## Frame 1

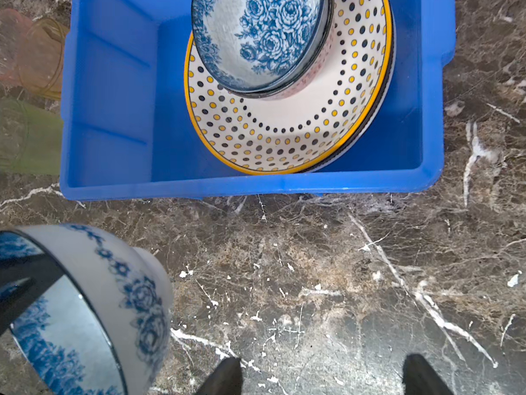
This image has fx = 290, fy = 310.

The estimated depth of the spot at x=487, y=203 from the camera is 22 cm.
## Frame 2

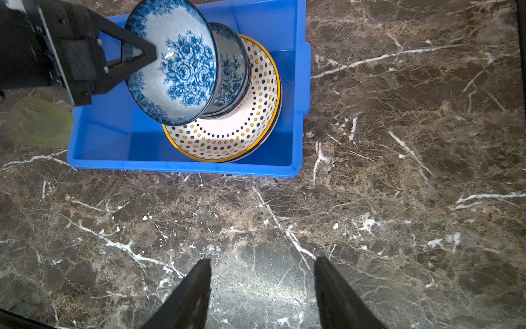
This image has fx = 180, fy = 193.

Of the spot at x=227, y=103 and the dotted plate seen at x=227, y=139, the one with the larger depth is the dotted plate seen at x=227, y=139.
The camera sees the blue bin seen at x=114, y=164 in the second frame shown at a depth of 27 cm.
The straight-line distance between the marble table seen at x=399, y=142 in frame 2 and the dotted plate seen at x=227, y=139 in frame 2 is 28 cm.
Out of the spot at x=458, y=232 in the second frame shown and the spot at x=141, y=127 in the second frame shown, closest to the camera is the spot at x=458, y=232 in the second frame shown.
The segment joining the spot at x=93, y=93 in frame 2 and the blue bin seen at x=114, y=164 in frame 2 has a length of 14 cm.
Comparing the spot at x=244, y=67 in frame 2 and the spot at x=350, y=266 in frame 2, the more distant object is the spot at x=350, y=266 in frame 2.
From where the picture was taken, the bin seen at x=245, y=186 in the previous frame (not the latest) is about 23 cm away.
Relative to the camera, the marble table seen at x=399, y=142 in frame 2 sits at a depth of 29 cm.
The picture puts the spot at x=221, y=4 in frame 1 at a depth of 26 cm.
